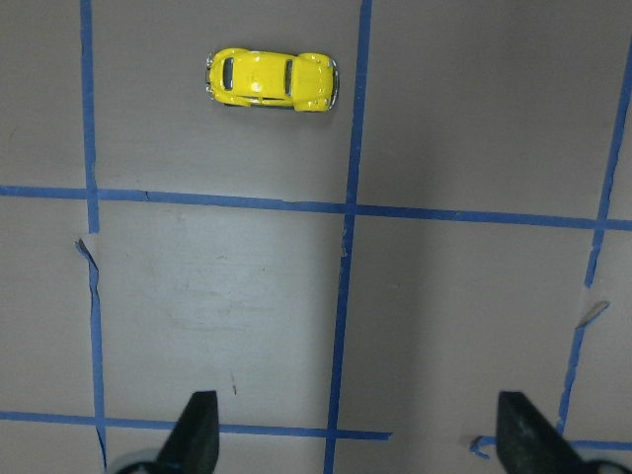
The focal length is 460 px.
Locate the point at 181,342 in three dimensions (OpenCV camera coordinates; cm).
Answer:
(-13.8, 10.4, 46.1)

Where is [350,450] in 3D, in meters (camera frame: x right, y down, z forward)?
(0.034, 0.227, 0.490)

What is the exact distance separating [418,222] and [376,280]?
0.07 meters

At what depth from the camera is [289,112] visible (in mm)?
418

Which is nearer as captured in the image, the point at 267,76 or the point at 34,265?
the point at 267,76

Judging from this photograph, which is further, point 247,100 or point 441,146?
point 441,146

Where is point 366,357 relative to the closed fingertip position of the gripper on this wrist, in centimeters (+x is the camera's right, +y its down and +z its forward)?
(3.7, 6.4, 30.7)

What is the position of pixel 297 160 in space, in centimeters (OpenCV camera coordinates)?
(-1.9, -7.3, 42.6)

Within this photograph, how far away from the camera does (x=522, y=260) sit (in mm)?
447

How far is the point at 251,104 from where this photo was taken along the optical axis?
405 mm

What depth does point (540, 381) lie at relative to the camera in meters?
0.47

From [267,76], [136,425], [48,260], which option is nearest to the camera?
[267,76]

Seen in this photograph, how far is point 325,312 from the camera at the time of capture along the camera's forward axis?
0.46m

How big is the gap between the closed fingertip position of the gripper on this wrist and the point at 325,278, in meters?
0.29

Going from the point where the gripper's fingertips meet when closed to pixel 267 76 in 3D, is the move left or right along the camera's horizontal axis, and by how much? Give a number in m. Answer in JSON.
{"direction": "left", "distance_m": 0.055}

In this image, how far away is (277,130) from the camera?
0.42 meters

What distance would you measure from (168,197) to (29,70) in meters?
0.16

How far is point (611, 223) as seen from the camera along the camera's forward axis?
44.1 cm

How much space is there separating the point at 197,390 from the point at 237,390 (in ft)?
0.14

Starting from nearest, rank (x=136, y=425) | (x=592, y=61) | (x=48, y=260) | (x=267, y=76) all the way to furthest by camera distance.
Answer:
(x=267, y=76) → (x=592, y=61) → (x=48, y=260) → (x=136, y=425)

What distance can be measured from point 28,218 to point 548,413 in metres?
0.56

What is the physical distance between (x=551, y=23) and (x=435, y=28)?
0.10 metres

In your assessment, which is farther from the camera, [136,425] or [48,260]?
[136,425]

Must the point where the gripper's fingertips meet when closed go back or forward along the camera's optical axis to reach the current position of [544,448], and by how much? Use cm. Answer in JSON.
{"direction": "back", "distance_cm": 4.5}

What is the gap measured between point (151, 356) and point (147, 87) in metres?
0.26

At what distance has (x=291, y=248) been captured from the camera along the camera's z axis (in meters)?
0.44

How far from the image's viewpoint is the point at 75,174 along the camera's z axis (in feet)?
1.39
